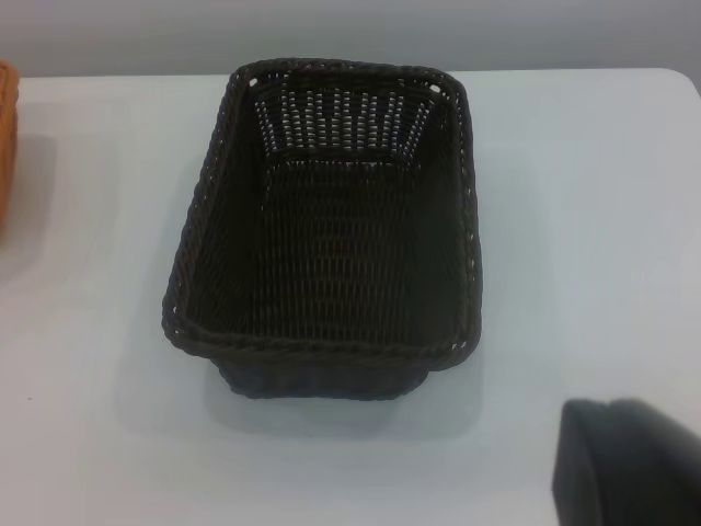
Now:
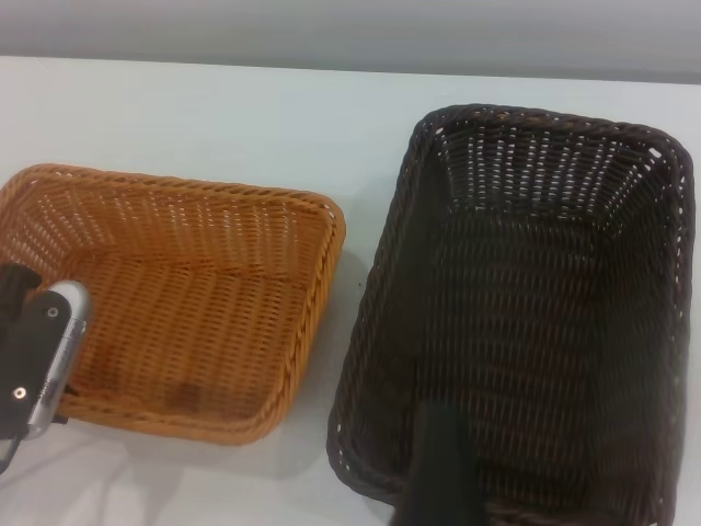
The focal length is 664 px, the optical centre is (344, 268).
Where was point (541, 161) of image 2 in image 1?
[346, 108]
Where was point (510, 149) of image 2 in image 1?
[319, 99]
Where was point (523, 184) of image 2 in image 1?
[334, 133]
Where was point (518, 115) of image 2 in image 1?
[319, 66]
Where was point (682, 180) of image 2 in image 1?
[458, 102]
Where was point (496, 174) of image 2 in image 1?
[310, 126]
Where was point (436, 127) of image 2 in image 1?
[249, 77]
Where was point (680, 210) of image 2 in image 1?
[460, 124]
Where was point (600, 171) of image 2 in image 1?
[396, 114]
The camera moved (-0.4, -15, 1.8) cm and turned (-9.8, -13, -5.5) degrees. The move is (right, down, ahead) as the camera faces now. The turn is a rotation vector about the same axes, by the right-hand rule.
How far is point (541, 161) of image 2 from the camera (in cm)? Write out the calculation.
Match in image 1: (346, 108)
Lens distortion: small
Corrected for the turn = (346, 108) rotated by (9.8, 13, 5.5) degrees = (527, -17)
Parallax in y = -17 − 161 = -178 px
Pixels from centre = -17 − 268 = -285 px
Depth = (focal length × move down − pixels from centre × move ahead) ÷ parallax = (664 × (-15) − (-285) × 1.8) ÷ (-178) = (-9960 − (-513)) ÷ (-178) = -9447 ÷ (-178) = 53.1 cm
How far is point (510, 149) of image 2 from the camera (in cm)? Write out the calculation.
Match in image 1: (319, 99)
Lens distortion: small
Corrected for the turn = (319, 99) rotated by (9.8, 13, 5.5) degrees = (498, -28)
Parallax in y = -28 − 149 = -177 px
Pixels from centre = -28 − 268 = -296 px
Depth = (focal length × move down − pixels from centre × move ahead) ÷ parallax = (664 × (-15) − (-296) × 1.8) ÷ (-177) = (-9960 − (-532.8)) ÷ (-177) = -9427.2 ÷ (-177) = 53.3 cm
